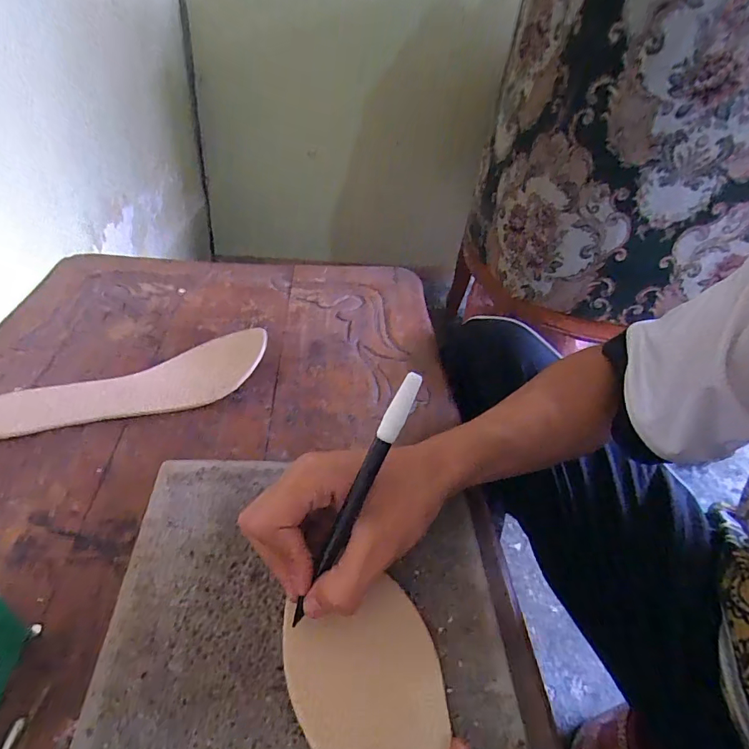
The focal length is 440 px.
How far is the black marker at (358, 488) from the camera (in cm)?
23.1
